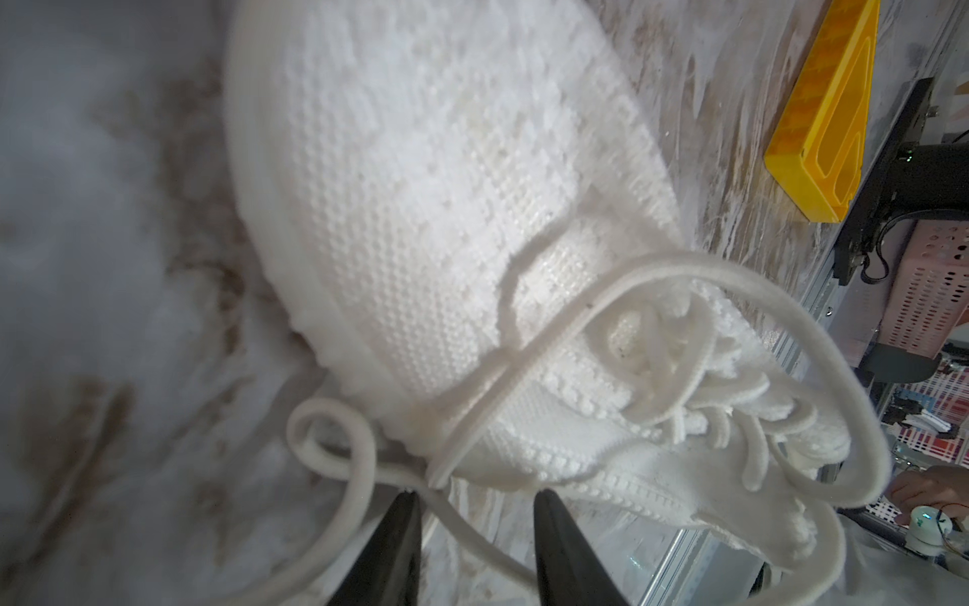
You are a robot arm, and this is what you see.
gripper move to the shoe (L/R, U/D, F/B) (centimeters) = left 0.3 / up 7.8 / back 0.9
